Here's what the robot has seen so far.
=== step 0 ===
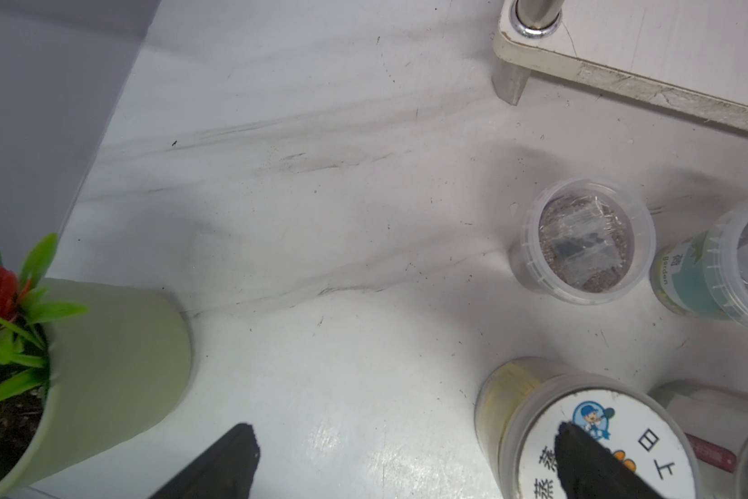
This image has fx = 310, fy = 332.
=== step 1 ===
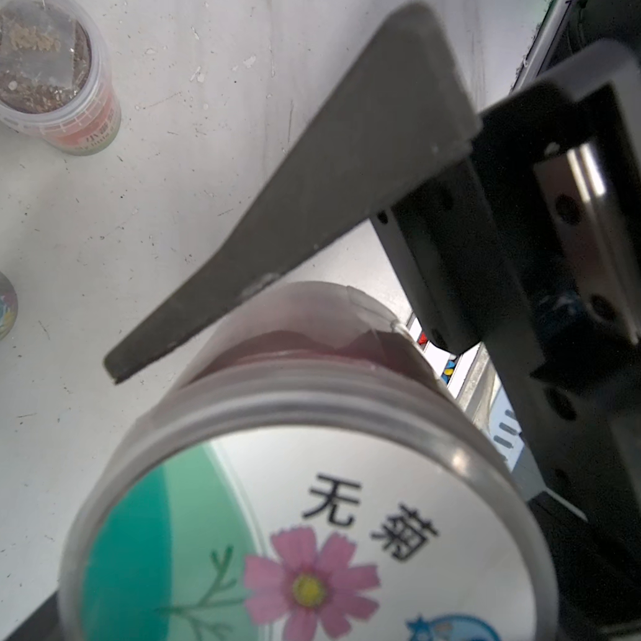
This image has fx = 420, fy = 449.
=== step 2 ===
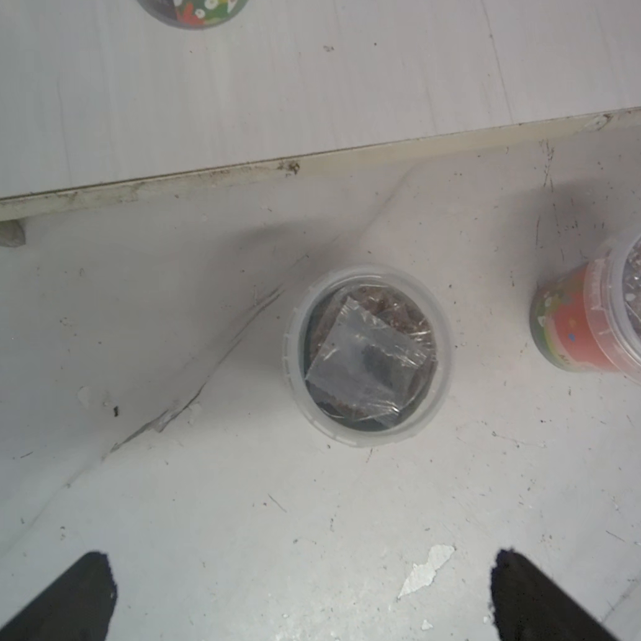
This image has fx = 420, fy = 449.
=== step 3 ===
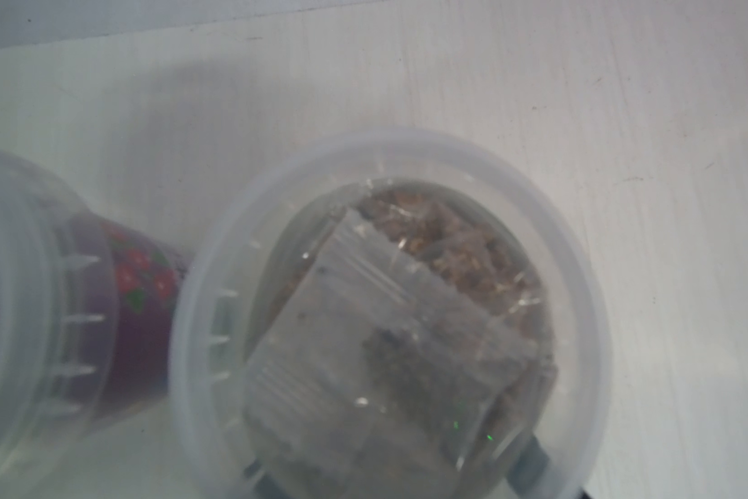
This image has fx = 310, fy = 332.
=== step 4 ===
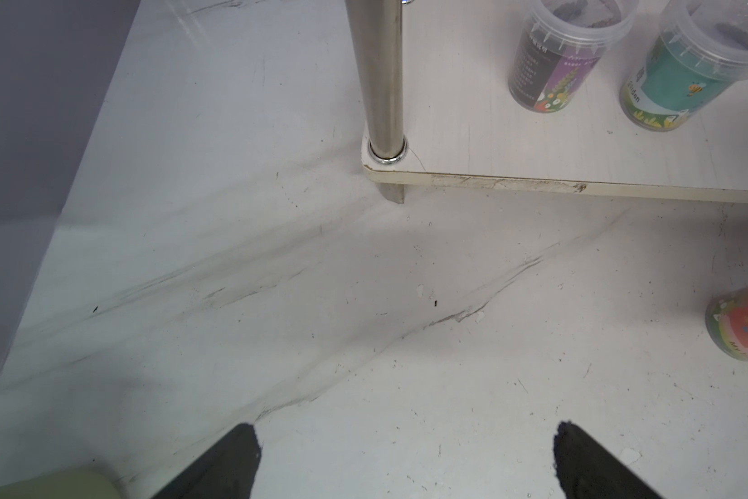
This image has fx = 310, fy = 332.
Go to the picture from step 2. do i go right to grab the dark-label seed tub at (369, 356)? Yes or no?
yes
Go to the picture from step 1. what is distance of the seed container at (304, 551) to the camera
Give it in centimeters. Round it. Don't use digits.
seven centimetres
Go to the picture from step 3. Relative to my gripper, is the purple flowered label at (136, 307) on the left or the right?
left
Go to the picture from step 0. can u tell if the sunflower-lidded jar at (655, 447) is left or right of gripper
right
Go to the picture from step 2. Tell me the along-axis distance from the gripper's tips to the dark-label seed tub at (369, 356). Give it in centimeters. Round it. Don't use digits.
nine centimetres
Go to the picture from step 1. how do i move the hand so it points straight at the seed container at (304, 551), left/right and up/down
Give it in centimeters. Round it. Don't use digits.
zero centimetres left, three centimetres up
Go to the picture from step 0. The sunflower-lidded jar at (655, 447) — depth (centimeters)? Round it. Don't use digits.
thirteen centimetres
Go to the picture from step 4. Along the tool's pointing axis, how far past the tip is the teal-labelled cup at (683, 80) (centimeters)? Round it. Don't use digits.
seventeen centimetres
